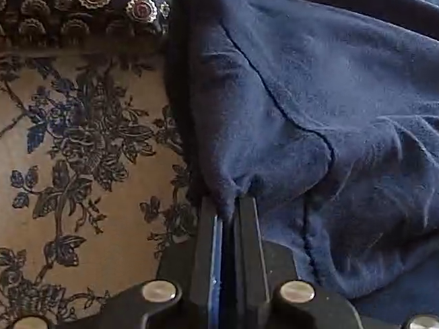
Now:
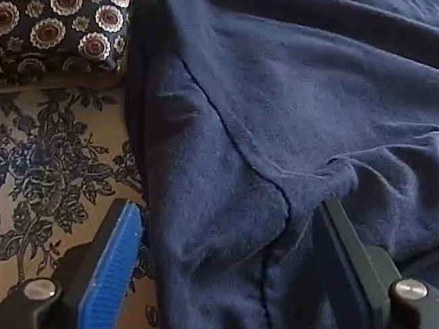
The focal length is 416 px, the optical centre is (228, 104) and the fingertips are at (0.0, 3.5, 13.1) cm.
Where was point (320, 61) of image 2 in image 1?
[354, 38]
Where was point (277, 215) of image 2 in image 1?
[320, 159]
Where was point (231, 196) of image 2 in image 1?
[273, 146]
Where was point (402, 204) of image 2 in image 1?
[437, 172]
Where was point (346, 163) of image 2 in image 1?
[387, 122]
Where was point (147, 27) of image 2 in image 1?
out of view
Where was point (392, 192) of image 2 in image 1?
[428, 158]
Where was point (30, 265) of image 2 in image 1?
[68, 221]
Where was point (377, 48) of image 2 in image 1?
[408, 29]
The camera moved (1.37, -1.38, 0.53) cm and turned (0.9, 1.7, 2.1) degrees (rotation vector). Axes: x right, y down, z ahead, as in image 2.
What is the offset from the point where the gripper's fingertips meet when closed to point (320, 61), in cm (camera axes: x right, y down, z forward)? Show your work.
In image 1: (354, 38)
Lens distortion: too large to triangulate
Estimated depth ≈ 26.8 cm
Right of the camera ≈ 6.1 cm
Down from the camera ≈ -2.8 cm
From the fingertips = (right, down, depth) − fingertips = (6.1, -2.8, 26.8) − (0.0, 3.5, 13.1) = (6.1, -6.3, 13.7) cm
Would the fingertips close on that exact spot? no
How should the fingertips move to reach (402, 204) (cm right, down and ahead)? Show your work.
In image 1: (437, 172)
Lens distortion: too large to triangulate
Estimated depth ≈ 17.5 cm
Right of the camera ≈ 8.0 cm
Down from the camera ≈ 4.6 cm
From the fingertips = (right, down, depth) − fingertips = (8.0, 4.6, 17.5) − (0.0, 3.5, 13.1) = (8.0, 1.1, 4.4) cm
Would the fingertips close on that exact spot? no
